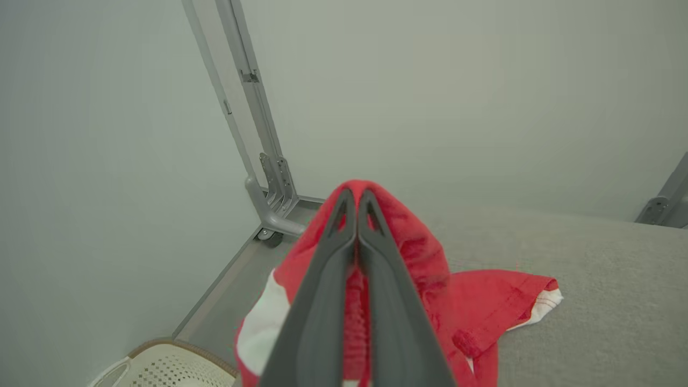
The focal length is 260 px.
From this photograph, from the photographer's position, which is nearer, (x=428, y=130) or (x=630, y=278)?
(x=630, y=278)

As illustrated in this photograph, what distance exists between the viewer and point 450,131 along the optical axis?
623 millimetres

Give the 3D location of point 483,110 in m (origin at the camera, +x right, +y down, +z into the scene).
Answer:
(0.305, -0.163, 0.570)

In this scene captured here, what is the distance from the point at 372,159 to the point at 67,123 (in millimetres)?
623

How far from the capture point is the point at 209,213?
64.6cm

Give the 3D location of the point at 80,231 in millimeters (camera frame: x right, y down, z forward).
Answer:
(-426, 77, 406)

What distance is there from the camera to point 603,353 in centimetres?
21.9

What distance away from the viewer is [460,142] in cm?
62.9

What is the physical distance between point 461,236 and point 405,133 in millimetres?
369

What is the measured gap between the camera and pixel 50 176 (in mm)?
365

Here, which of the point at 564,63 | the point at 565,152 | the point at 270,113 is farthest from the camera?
the point at 270,113

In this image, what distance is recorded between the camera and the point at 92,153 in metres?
0.412

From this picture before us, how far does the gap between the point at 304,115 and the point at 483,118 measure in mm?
452

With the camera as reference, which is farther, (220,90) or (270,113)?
(270,113)

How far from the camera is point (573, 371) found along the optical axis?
0.214 metres

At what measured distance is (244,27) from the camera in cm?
65.2

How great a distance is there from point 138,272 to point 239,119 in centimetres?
46.1

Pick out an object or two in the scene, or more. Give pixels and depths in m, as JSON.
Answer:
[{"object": "red garment", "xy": [483, 307], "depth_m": 0.246}]
